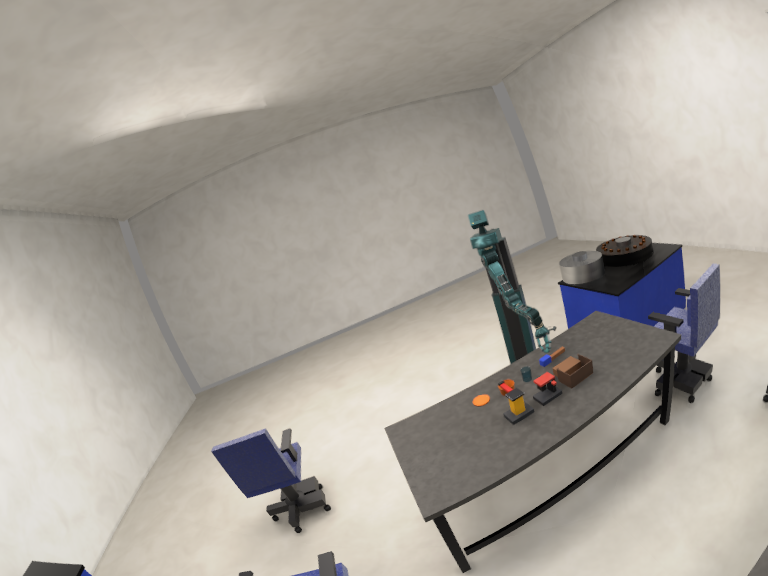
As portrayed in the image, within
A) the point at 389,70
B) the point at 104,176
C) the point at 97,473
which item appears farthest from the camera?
the point at 389,70

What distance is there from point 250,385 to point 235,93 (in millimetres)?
4860

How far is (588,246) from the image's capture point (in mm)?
5849

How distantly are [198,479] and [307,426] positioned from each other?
156.2cm

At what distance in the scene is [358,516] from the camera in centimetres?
206.6

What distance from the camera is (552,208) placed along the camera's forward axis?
22.843ft

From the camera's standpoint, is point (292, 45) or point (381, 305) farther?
point (381, 305)

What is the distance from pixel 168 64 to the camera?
212.1 centimetres

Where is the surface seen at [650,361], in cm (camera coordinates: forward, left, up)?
(139.9, -149.2, -41.1)

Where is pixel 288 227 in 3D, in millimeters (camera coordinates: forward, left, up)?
(6493, 1951, 1236)

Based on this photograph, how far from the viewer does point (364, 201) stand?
22.129 feet

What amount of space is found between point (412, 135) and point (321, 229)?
9.476ft

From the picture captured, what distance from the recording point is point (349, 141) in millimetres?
6497

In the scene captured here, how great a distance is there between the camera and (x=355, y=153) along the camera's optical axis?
6.561 m

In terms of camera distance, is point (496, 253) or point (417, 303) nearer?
point (496, 253)

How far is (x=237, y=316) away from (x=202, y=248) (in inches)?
63.85

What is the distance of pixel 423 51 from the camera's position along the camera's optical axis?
13.271ft

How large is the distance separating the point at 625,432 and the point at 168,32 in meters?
4.679

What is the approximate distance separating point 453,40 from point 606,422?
16.727 feet

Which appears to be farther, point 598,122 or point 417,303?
point 417,303

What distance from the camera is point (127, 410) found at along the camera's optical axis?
11.949 ft

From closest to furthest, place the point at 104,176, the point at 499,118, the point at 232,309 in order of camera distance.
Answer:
the point at 104,176 → the point at 232,309 → the point at 499,118

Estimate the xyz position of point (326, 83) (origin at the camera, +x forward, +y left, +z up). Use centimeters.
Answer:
(416.4, 84.3, 299.9)
